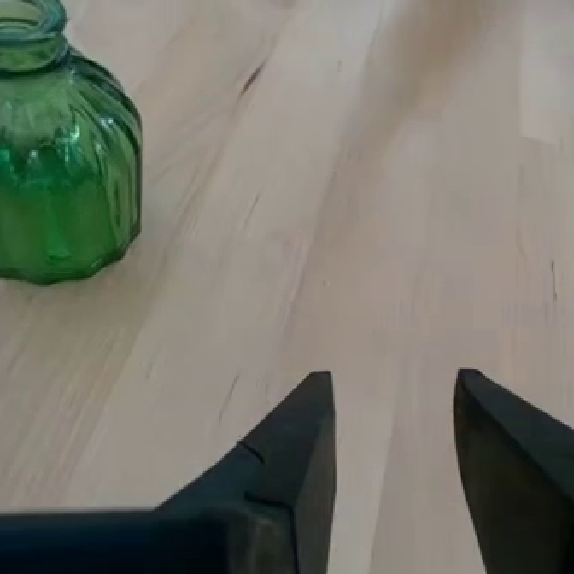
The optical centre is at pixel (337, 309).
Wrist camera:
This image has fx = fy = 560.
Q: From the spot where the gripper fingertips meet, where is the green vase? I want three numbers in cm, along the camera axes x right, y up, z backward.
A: [-9.7, 7.2, -4.3]
